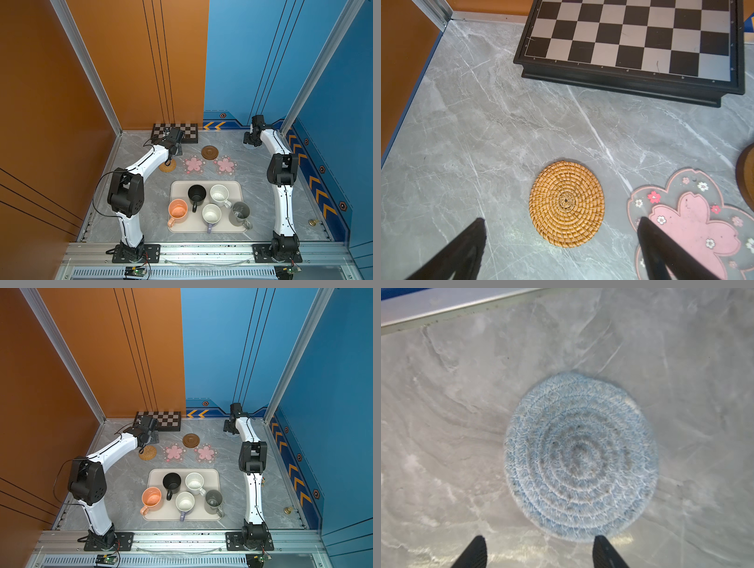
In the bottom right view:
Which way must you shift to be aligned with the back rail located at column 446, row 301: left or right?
Left
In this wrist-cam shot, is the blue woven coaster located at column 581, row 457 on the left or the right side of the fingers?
Right
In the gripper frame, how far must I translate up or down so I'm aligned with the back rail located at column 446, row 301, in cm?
10.5 cm up
